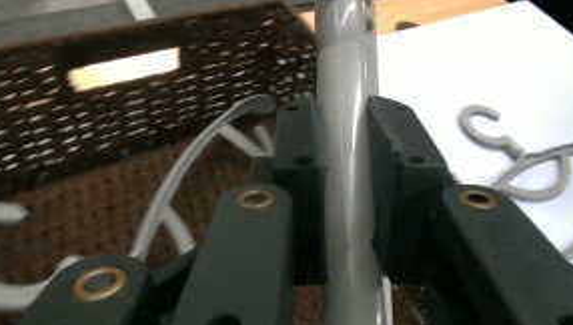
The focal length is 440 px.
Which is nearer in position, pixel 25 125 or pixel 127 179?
pixel 25 125

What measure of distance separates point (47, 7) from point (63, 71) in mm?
1384

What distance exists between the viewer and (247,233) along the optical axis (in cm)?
7.2

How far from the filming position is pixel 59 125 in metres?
0.34

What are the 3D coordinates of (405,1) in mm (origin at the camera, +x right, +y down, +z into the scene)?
(186, -251, 672)

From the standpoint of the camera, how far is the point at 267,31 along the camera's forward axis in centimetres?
38.1

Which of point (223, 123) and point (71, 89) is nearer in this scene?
point (71, 89)

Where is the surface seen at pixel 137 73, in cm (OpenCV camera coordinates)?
(-14.5, -8.7, 43.8)

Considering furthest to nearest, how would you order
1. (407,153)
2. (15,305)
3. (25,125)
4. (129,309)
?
1. (25,125)
2. (15,305)
3. (407,153)
4. (129,309)

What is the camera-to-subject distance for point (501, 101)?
1.696 feet

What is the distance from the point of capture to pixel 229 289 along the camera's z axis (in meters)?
0.06

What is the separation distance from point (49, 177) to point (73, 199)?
0.03 metres

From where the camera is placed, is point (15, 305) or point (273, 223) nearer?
point (273, 223)

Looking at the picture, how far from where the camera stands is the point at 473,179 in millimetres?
426

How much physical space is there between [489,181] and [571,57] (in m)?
0.33

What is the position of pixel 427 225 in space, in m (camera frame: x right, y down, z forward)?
(0.029, 0.013, 0.086)

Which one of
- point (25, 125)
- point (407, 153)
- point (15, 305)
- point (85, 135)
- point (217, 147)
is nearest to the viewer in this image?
point (407, 153)

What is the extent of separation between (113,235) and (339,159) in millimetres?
269

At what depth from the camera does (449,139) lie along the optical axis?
45.9cm

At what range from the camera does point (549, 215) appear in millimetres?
413

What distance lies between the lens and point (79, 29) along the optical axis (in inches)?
56.53

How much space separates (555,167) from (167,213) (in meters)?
0.41

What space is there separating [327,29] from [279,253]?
79mm
